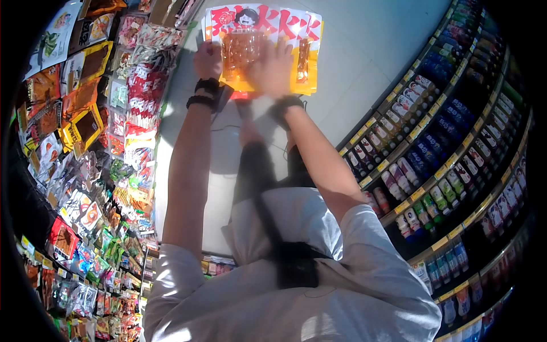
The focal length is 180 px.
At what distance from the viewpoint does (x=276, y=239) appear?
1.290 feet

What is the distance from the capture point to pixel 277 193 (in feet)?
1.631

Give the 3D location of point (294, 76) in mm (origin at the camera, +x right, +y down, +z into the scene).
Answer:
(58, -265, 436)

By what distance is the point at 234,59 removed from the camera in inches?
15.24

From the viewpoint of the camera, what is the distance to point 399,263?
0.166 metres

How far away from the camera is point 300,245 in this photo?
382mm

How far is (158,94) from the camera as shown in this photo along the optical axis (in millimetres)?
704

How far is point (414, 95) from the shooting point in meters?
0.803

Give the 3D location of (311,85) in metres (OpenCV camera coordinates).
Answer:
(0.111, -0.253, 0.462)

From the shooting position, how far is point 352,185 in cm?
27.2

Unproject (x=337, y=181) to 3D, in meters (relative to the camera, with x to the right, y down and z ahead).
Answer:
(0.104, 0.017, 0.273)

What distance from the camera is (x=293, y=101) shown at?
32.0cm
